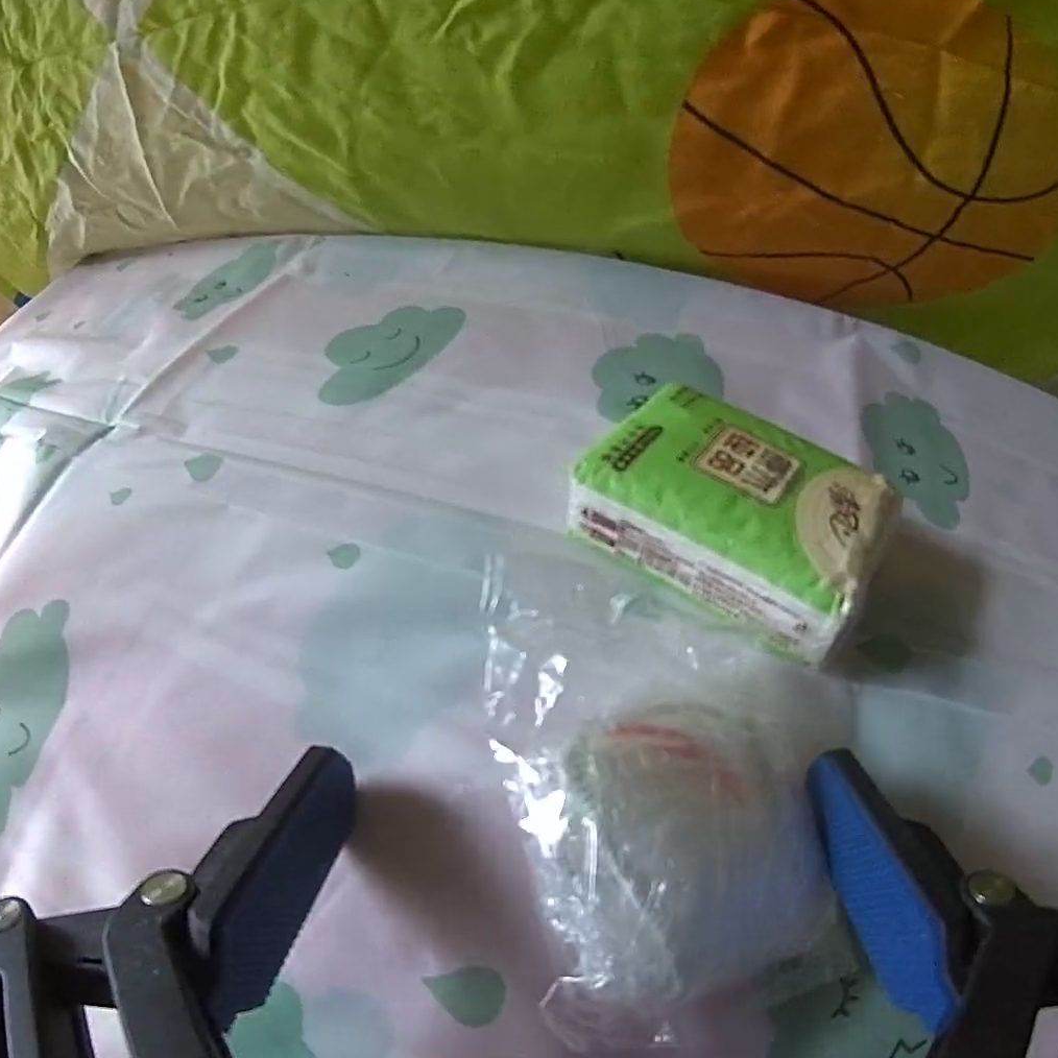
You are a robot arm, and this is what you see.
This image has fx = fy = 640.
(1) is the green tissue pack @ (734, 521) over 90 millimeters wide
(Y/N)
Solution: N
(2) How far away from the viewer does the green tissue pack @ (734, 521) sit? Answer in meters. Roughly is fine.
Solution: 0.13 meters
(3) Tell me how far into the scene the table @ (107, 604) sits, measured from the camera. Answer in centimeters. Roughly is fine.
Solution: 14 centimeters
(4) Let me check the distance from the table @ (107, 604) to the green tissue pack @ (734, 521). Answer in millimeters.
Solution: 158 millimeters
